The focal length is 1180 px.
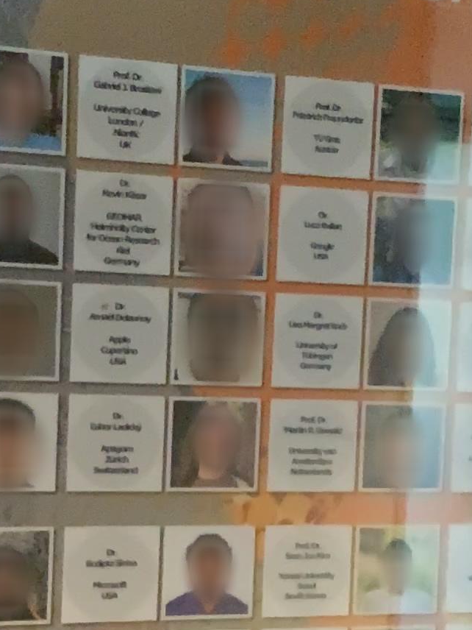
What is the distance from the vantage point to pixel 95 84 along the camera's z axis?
85cm

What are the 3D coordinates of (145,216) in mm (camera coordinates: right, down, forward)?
(-65, -71, 860)

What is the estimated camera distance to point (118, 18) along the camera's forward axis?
0.85 metres

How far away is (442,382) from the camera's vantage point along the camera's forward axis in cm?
92

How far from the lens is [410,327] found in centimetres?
91

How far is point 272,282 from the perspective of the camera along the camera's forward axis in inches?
34.8

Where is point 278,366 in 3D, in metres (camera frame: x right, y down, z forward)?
(0.03, 0.04, 0.89)

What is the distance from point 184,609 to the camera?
87cm

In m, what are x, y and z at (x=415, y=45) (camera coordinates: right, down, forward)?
(0.14, -0.20, 0.91)

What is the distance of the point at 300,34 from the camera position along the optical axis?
0.89 metres

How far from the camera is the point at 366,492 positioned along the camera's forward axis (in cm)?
91

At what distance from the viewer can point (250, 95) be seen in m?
0.88
